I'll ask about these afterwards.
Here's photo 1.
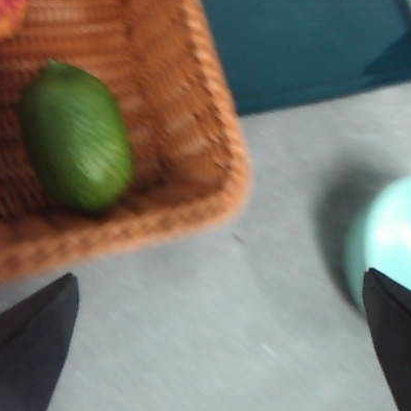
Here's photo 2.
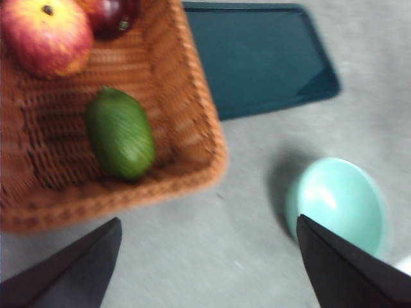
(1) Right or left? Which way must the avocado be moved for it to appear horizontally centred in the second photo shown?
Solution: right
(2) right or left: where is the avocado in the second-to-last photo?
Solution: left
